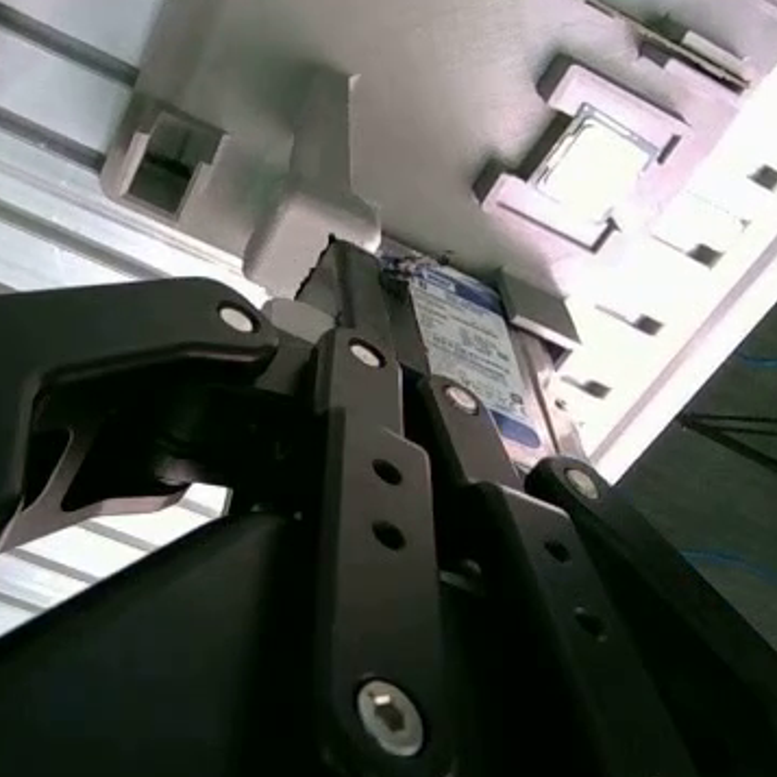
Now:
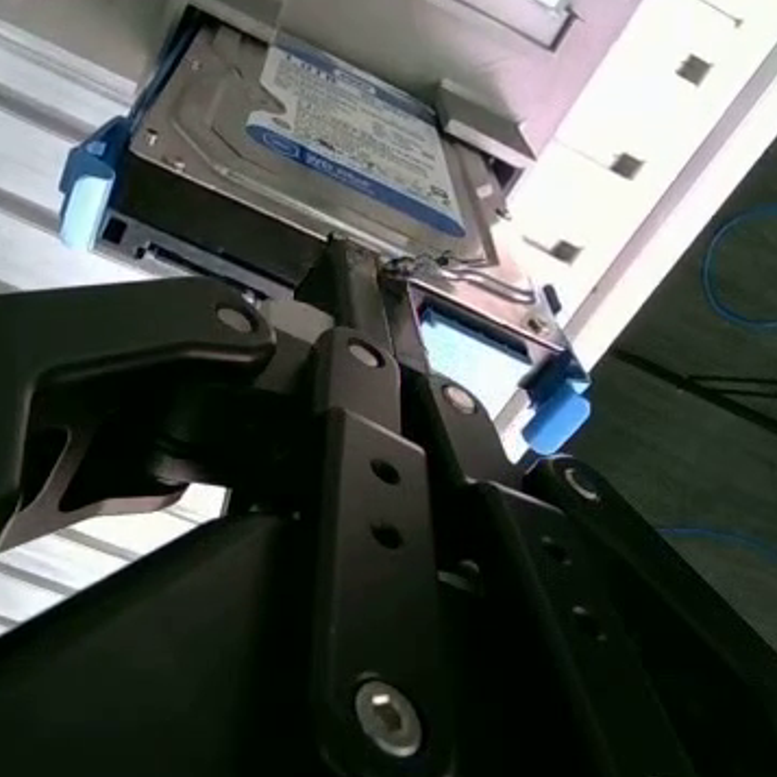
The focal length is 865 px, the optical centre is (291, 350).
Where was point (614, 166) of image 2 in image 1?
[639, 324]
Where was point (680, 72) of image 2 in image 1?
[697, 257]
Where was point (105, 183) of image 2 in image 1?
hidden
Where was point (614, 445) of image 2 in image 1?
hidden
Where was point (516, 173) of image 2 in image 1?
[566, 352]
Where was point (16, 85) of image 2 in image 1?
[155, 263]
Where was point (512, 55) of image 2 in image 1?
[563, 256]
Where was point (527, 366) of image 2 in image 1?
hidden
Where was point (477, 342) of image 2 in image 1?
hidden
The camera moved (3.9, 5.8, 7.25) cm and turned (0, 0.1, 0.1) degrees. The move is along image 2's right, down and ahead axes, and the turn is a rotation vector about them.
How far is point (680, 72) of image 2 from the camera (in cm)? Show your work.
In image 1: (697, 257)
Lens distortion: small
Without the rotation = (697, 257) rotated by (0, -0.1, -0.1) degrees = (695, 256)
Parallax in y = 256 - 72 = 184 px
Pixels from centre = 256 - 350 = -94 px
Depth = (focal length * move down - pixels from centre * move ahead) / parallax = (865 * 5.8 - (-94) * 7.25) / 184 = (5017 - (-681.5)) / 184 = 5698.5 / 184 = 31.0 cm
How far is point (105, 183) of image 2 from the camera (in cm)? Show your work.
In image 1: hidden, so can't triangulate
Depth by eye ~ 15.9 cm
